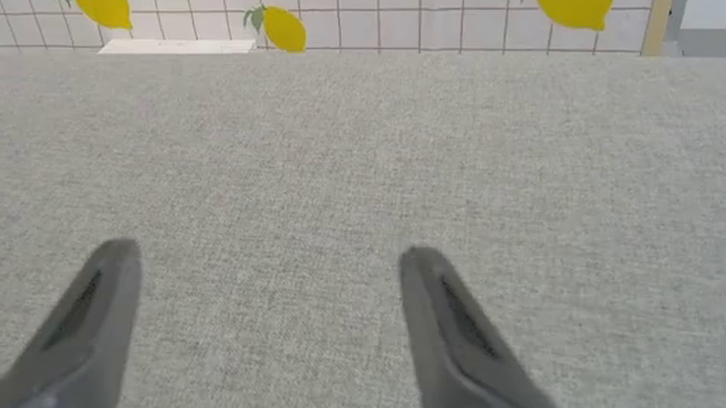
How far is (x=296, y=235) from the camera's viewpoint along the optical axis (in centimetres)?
21.4

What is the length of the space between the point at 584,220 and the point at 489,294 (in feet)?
0.149

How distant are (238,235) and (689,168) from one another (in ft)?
0.491

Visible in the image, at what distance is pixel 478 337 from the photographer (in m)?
0.094

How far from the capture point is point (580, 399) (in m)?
0.165

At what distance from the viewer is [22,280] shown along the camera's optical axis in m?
0.198

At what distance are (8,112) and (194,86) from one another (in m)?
0.089

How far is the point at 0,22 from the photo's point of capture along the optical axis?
93.6 centimetres

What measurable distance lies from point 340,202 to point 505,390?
14.8cm

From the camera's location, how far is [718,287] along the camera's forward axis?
19.5cm

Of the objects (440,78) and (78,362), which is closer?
(78,362)

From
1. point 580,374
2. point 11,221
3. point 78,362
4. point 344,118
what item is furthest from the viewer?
point 344,118

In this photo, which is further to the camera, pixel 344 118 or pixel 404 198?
pixel 344 118

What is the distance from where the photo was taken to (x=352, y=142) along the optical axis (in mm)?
260

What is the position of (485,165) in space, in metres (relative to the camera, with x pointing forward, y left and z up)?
(0.243, -0.041, 0.013)

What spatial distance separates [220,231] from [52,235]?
0.193ft

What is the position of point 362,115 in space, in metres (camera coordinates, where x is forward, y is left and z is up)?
(0.279, 0.000, 0.036)

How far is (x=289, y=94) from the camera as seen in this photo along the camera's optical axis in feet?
0.978

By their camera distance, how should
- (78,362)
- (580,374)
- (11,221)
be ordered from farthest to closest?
(11,221)
(580,374)
(78,362)

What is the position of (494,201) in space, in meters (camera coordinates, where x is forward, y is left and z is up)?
(0.227, -0.041, 0.001)

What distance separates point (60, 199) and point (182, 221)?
2.01 inches

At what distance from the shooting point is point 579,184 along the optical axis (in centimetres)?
23.4
